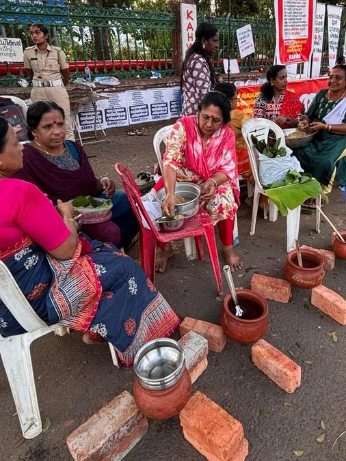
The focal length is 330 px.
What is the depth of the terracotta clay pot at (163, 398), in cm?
157.9
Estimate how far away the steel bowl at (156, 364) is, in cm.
177.8
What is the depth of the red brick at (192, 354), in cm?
201.2
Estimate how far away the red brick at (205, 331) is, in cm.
222.9
